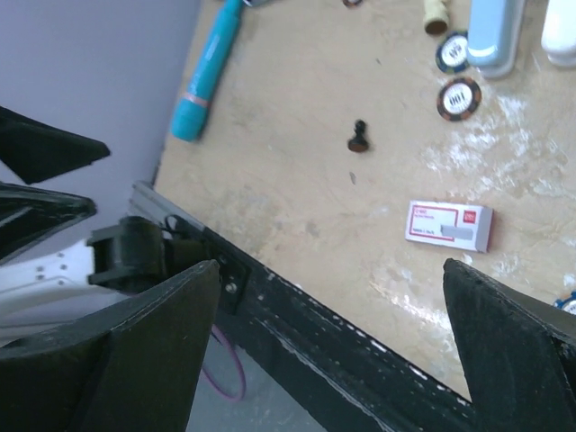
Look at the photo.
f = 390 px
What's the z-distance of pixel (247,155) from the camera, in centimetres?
55.2 cm

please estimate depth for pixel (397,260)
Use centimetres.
36.5 cm

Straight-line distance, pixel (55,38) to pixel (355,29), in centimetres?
47.2 cm

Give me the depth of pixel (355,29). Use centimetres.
43.2 cm

